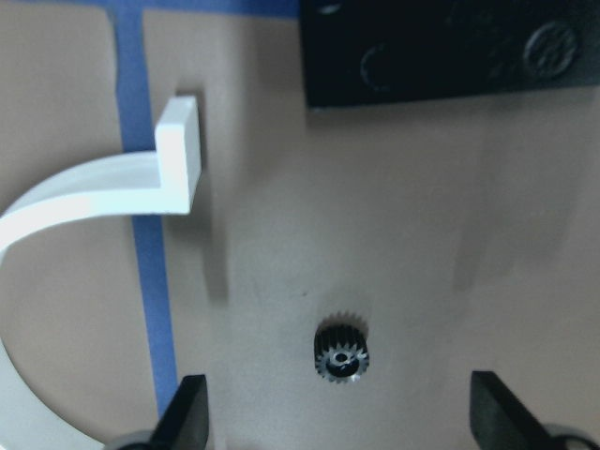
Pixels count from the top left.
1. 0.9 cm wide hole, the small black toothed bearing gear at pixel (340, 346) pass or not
No.
